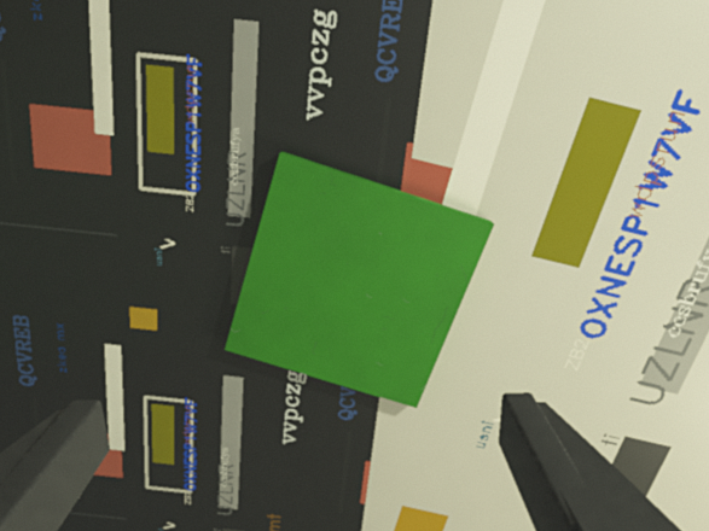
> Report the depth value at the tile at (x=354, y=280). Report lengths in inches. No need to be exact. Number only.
10
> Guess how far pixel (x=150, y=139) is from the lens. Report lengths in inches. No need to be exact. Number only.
9
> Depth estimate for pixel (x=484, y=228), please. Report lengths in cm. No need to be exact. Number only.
24
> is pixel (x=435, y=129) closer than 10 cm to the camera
No.
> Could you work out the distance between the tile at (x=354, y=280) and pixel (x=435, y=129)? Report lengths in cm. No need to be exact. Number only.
8
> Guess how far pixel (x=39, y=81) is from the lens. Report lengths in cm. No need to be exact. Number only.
23
